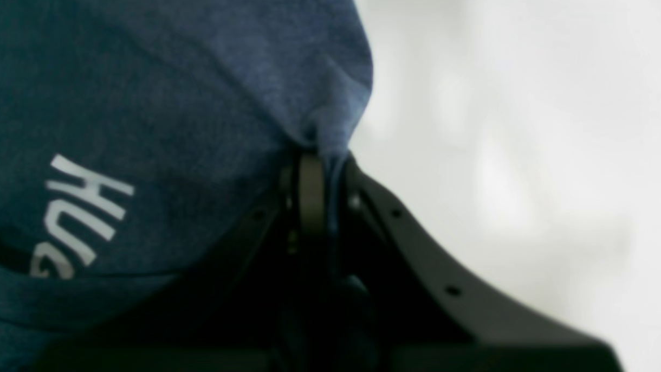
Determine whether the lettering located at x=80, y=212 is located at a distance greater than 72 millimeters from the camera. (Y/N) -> Y
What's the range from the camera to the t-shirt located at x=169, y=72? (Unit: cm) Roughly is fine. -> 12 centimeters
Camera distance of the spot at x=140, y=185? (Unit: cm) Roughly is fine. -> 12 centimeters
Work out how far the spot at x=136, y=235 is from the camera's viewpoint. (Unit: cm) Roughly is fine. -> 11 centimeters
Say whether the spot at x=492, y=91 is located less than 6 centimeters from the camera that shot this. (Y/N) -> N
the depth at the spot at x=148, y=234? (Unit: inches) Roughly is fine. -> 5 inches
